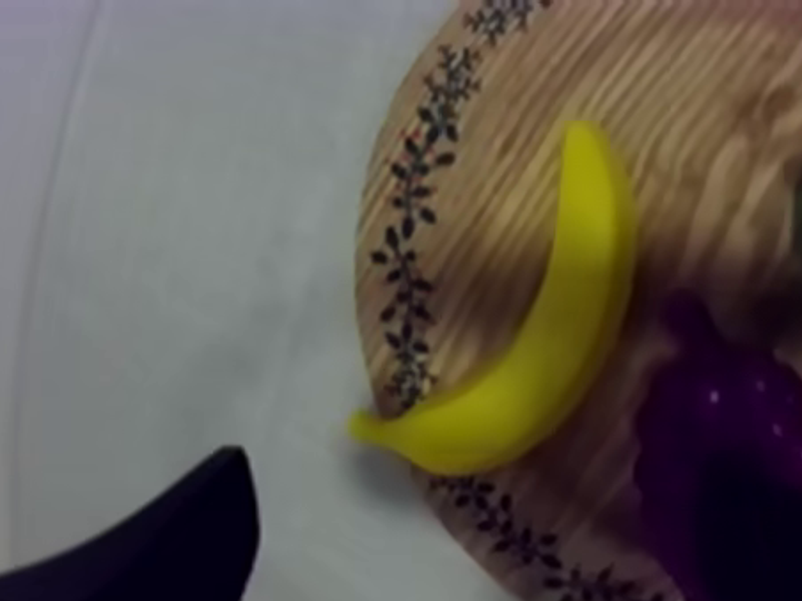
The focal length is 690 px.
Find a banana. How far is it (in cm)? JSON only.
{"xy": [556, 318], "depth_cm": 24.3}
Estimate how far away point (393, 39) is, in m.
0.287
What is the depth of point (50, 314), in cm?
37.7
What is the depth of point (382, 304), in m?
0.290
